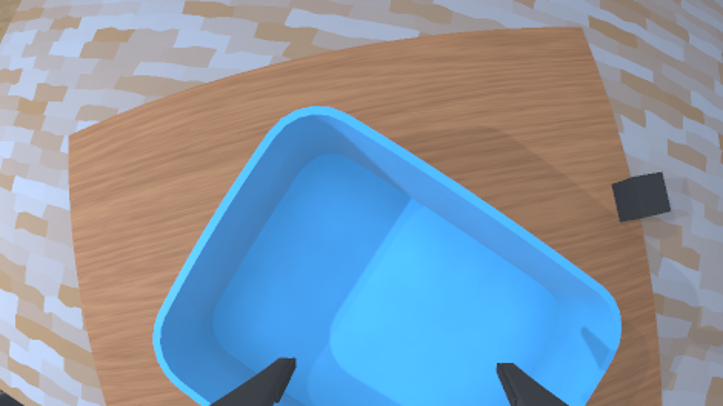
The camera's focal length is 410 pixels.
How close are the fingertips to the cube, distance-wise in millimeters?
around 255 millimetres
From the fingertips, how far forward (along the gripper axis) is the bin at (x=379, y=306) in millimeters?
around 151 millimetres
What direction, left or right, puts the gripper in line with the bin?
left
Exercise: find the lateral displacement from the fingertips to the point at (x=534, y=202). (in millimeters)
right: 110 millimetres
